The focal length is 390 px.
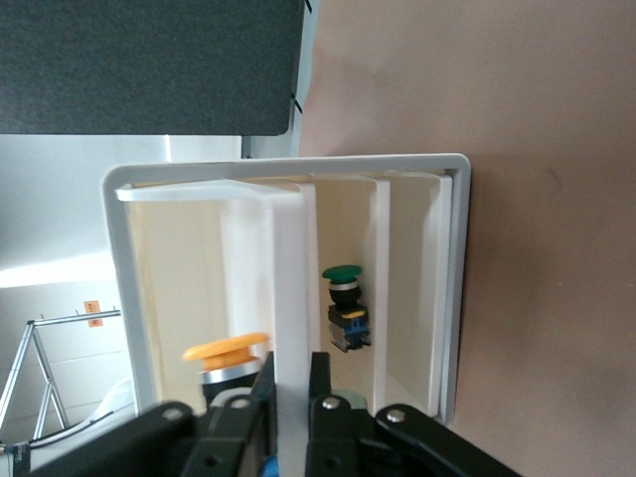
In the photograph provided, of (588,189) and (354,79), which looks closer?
(588,189)

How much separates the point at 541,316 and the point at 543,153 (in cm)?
12.3

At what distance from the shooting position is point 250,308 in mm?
252

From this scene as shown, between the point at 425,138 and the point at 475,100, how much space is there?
7.3cm

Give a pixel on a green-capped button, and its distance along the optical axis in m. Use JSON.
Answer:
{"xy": [345, 273], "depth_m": 0.363}

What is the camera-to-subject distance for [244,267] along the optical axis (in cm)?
24.8

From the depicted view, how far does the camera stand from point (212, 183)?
6.52 inches

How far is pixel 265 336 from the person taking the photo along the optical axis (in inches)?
8.47

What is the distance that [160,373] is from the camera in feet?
0.91

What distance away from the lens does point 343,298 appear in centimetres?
36.4

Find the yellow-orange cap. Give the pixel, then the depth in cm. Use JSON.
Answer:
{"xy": [227, 349], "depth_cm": 21.2}

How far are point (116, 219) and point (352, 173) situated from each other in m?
0.17

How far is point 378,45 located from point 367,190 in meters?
0.24

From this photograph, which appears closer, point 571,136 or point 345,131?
point 571,136

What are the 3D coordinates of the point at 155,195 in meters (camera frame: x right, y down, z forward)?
(-0.073, -0.021, 0.168)

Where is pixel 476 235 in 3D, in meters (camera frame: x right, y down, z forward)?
(0.141, -0.007, 0.349)

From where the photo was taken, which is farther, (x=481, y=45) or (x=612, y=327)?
(x=481, y=45)

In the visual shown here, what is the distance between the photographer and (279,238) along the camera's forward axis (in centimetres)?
12.9

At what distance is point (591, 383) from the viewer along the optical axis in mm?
262
